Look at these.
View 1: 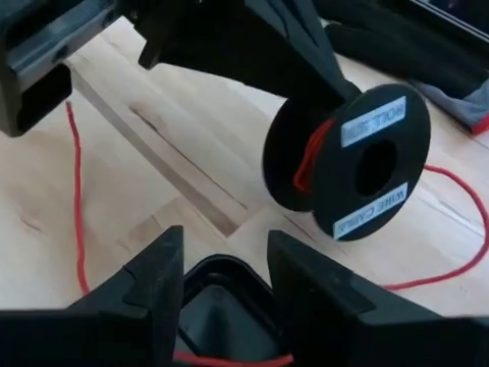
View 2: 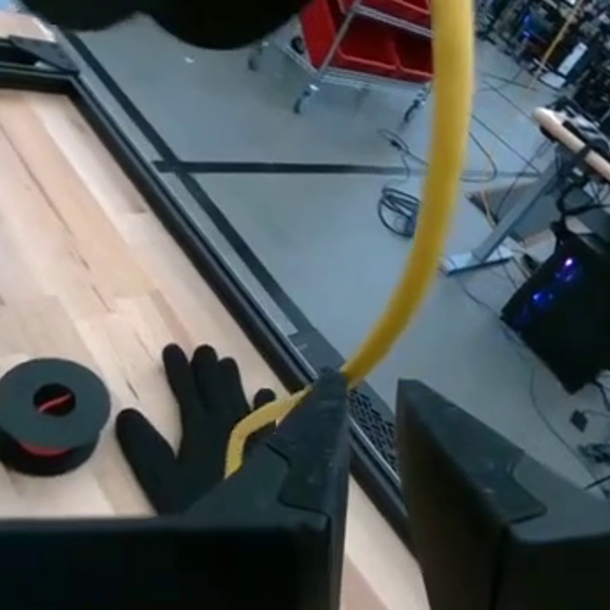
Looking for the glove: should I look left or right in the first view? right
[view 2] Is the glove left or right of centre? left
